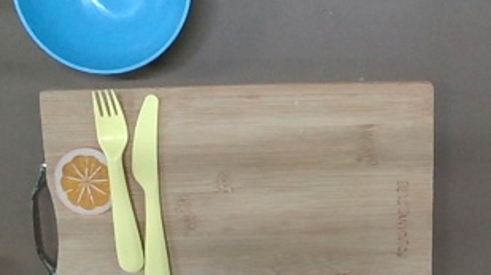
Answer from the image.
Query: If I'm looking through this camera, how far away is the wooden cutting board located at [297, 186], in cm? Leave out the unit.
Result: 53.2
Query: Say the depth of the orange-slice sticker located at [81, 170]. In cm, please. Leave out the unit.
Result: 52.3
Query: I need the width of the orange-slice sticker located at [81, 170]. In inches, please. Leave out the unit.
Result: 1.9
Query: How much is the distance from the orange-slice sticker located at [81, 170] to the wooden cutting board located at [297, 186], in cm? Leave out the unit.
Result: 18.5
